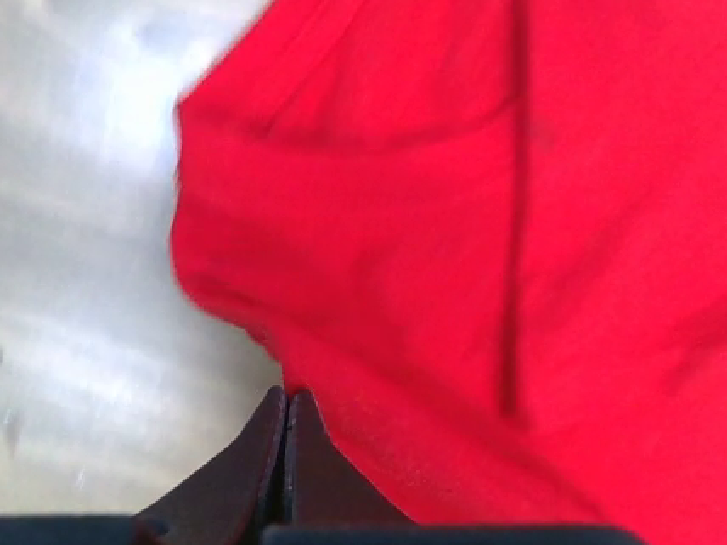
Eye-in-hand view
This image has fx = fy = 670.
The camera sees the red cloth at [566, 211] at a depth of 8 in.
The spot at [216, 174] and the spot at [43, 148] are 2 in apart.
The image puts the spot at [683, 28] at a depth of 8 in.
By my estimate, the spot at [43, 148] is 8 in from the camera.
In camera coordinates, the spot at [418, 347] has a depth of 8 in.
The depth at the spot at [619, 357] is 9 in.
